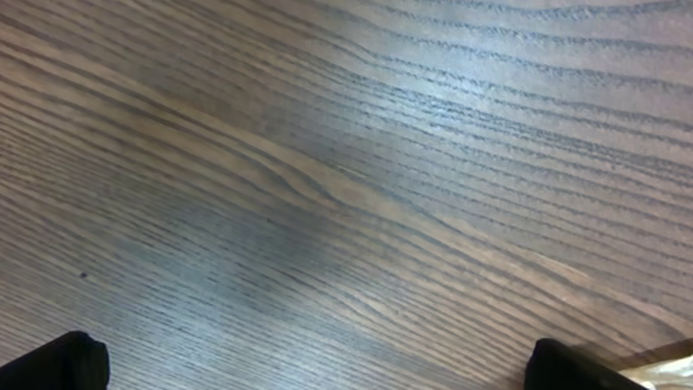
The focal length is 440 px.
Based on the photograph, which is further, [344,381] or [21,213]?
[344,381]

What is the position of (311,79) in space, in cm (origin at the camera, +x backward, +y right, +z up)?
(-18.8, -1.5, 4.9)

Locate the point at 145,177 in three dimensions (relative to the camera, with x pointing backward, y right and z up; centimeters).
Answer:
(-19.3, -9.1, 0.8)

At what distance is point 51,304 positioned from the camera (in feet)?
0.674

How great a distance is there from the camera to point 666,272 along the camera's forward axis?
0.222 metres

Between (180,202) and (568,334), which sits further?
(568,334)

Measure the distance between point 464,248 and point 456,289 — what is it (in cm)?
2.1

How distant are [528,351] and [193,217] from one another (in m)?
0.178

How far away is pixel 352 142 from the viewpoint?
0.196 m

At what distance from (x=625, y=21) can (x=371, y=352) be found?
0.185m

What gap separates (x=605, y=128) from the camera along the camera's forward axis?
20.2cm

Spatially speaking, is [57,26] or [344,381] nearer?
[57,26]

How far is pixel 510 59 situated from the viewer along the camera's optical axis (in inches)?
7.55

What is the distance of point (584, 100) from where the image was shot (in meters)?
0.198

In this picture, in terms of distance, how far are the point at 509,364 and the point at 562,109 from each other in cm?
12.7

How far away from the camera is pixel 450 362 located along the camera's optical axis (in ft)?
0.746

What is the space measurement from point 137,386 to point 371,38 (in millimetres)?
206

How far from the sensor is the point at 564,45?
19.2 centimetres

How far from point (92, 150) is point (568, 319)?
0.239 m

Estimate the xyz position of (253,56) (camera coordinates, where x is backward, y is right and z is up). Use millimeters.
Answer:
(-184, -39, 58)

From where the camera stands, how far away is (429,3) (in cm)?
18.4
